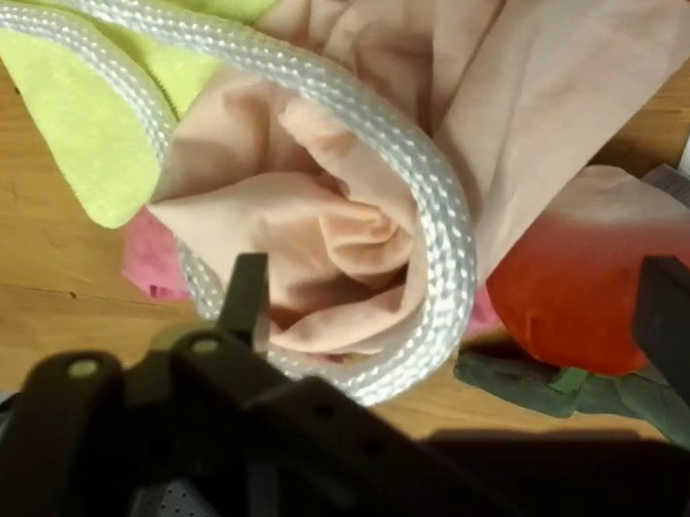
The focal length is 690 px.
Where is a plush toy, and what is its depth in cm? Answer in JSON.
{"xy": [594, 265], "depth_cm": 24.0}
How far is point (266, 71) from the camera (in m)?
0.215
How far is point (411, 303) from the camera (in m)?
0.199
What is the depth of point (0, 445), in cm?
9.1
